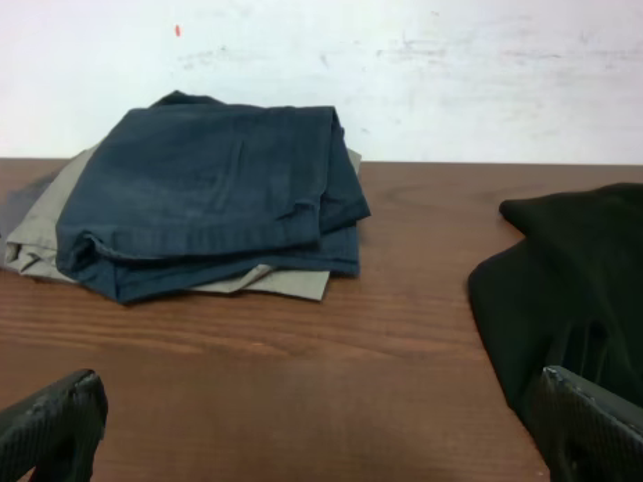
Left or right: which way must the jaws travel to line up with the dark cloth at (x=216, y=191)?
[a] left
[b] right
Answer: a
Along the viewing direction, how far away is the dark cloth at (x=216, y=191)?
[a] 86.7 cm
[b] 41.4 cm
Answer: b
